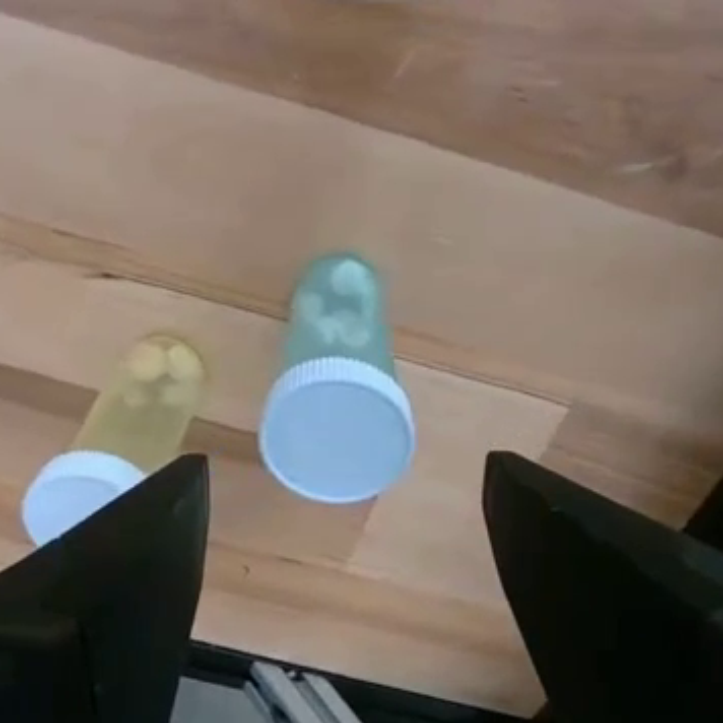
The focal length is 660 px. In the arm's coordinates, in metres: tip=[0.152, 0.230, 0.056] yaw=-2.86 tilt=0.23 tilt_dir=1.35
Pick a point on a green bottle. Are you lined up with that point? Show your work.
Green bottle: pixel (336, 386)
Where the gripper would land: (358, 464)
Gap right in the image ≈ -0.004 m
Gap up in the image ≈ 0.015 m
Image right, in the arm's axes = (cos(yaw), sin(yaw)) = (cos(-2.86), sin(-2.86)) = (-0.961, -0.278)
Image up, in the arm's axes = (-sin(yaw), cos(yaw)) = (0.278, -0.961)
Move = gap right × image right + gap up × image up = -0.004 × (-0.961, -0.278) + 0.015 × (0.278, -0.961) = (0.008, -0.013) m
New position = tip + move = (0.152, 0.230) + (0.008, -0.013) = (0.160, 0.217) m
Distance to move = √(0.008² + (-0.013)²) = 0.015 m
Lined up (within 0.02 m)? 0.015 < 0.02, so yes
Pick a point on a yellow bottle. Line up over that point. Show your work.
Yellow bottle: pixel (120, 435)
Where the gripper would land: (358, 464)
Gap right in the image ≈ -0.049 m
Gap up in the image ≈ -0.012 m, after correcting for the viewing angle (in raw pixels, the point is above the landing spot)
Image right, in the arm's axes = (cos(yaw), sin(yaw)) = (cos(-2.86), sin(-2.86)) = (-0.961, -0.278)
Image up, in the arm's axes = (-sin(yaw), cos(yaw)) = (0.278, -0.961)
Move = gap right × image right + gap up × image up = -0.049 × (-0.961, -0.278) + (-0.012) × (0.278, -0.961) = (0.044, 0.025) m
New position = tip + move = (0.152, 0.230) + (0.044, 0.025) = (0.196, 0.255) m
Distance to move = √(0.044² + 0.025²) = 0.051 m
Lined up before moving (within 0.02 m)? 0.051 ≥ 0.02, so no
